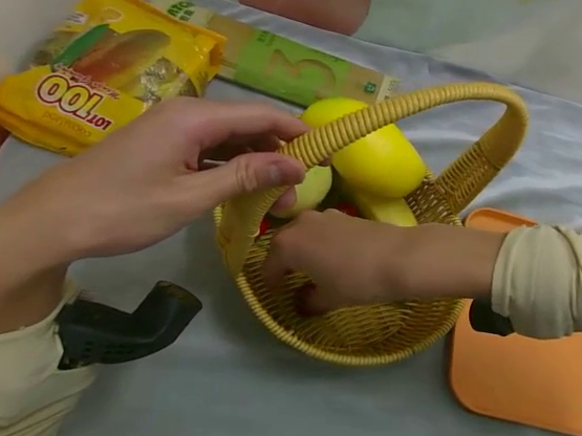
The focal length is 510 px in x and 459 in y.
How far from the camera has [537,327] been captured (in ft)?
0.843

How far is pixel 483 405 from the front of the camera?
0.426m

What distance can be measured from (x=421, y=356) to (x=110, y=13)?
43.0cm

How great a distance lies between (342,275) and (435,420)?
0.679ft

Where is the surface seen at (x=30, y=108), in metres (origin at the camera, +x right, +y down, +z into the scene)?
(-0.213, -0.102, 0.438)

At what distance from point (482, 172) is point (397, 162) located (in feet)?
0.255

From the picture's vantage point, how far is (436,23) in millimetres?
549

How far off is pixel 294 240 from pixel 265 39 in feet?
1.033

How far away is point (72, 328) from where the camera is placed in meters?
0.249

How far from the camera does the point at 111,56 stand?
1.424ft

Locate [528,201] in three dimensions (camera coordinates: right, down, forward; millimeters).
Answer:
(260, -19, 528)

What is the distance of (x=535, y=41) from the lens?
0.537 meters

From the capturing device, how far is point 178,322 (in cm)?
26.9

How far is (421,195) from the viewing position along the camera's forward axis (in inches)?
18.06

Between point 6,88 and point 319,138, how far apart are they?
0.323 metres

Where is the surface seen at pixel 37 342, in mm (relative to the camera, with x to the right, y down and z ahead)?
(-110, 60, 240)

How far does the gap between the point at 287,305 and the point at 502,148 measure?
0.224m

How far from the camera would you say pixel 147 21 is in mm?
453
